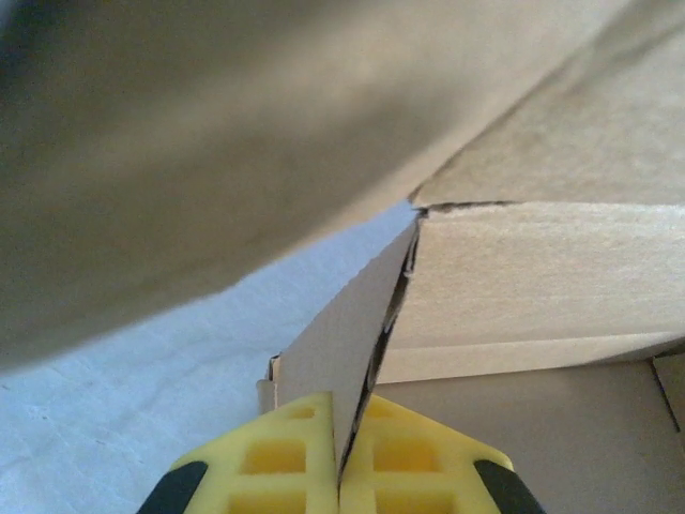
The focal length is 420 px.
Input: For this photo, is the spot at pixel (493, 203) or the spot at pixel (62, 439) closer to the camera?
Output: The spot at pixel (493, 203)
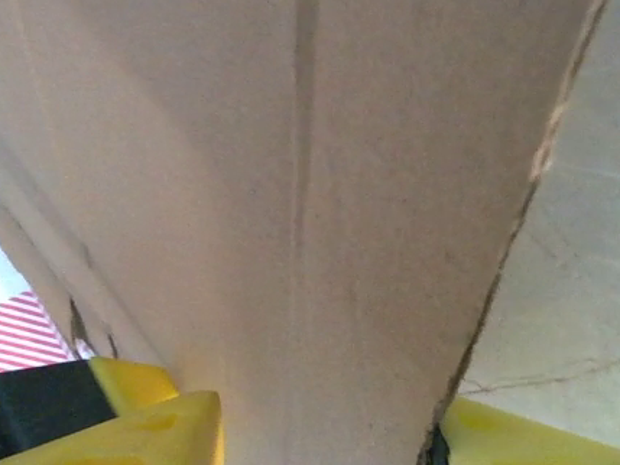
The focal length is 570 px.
Input: For this photo, is the spot at pixel (158, 64) or the spot at pixel (142, 211) closer to the camera?
Output: The spot at pixel (158, 64)
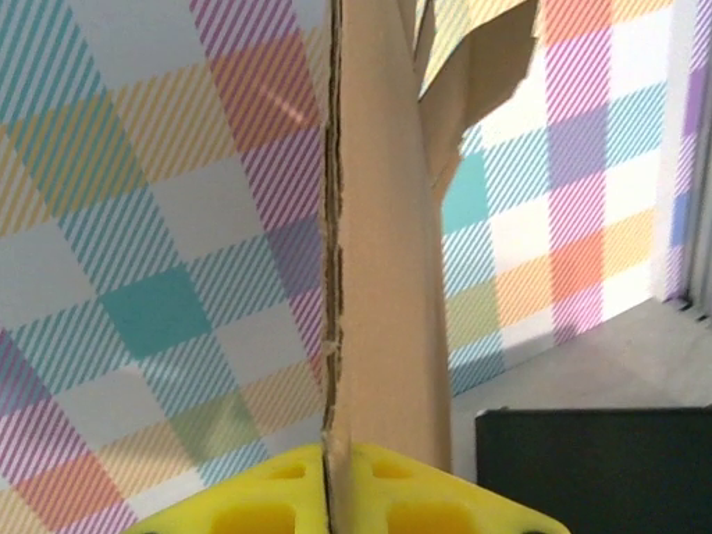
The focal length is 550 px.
Input: For this photo, is the spot at pixel (124, 216) or the spot at pixel (526, 467) closer to the camera?
Output: The spot at pixel (124, 216)
